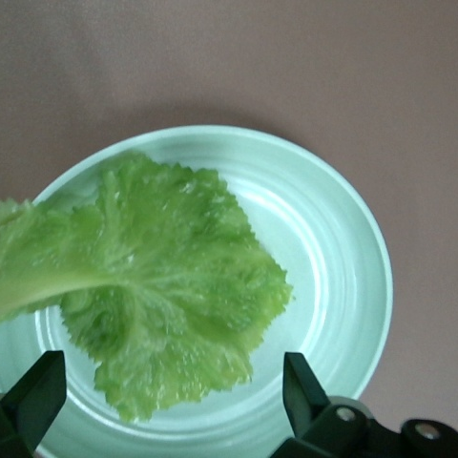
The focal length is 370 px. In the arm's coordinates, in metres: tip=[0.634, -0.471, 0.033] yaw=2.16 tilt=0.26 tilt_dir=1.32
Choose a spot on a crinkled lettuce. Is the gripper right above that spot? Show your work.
Crinkled lettuce: at (166, 285)
Going straight down, the gripper lands at: (174, 372)
Error right in the picture ≈ -0.001 m
Error up in the picture ≈ 0.042 m
Picture right, in the arm's axes = (cos(yaw), sin(yaw)) = (cos(2.16), sin(2.16)) = (-0.556, 0.831)
Picture up, in the arm's axes = (-sin(yaw), cos(yaw)) = (-0.831, -0.556)
Move = error right * picture right + error up * picture up = -0.001 * (-0.556, 0.831) + 0.042 * (-0.831, -0.556) = (-0.034, -0.024) m
Target = tip + move = (0.634, -0.471) + (-0.034, -0.024) = (0.600, -0.495) m
Length of the move = sqrt((-0.034)^2 + (-0.024)^2) = 0.042 m
Lined up (within 0.02 m)? 0.042 >= 0.02, so no
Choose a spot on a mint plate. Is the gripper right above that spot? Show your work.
Mint plate: at (339, 277)
Going straight down, the gripper lands at: (174, 372)
Error right in the picture ≈ 0.094 m
Error up in the picture ≈ 0.025 m
Picture right, in the arm's axes = (cos(yaw), sin(yaw)) = (cos(2.16), sin(2.16)) = (-0.556, 0.831)
Picture up, in the arm's axes = (-sin(yaw), cos(yaw)) = (-0.831, -0.556)
Move = error right * picture right + error up * picture up = 0.094 * (-0.556, 0.831) + 0.025 * (-0.831, -0.556) = (-0.073, 0.064) m
Target = tip + move = (0.634, -0.471) + (-0.073, 0.064) = (0.561, -0.407) m
Length of the move = sqrt((-0.073)^2 + 0.064^2) = 0.097 m
Lined up (within 0.02 m)? 0.097 >= 0.02, so no
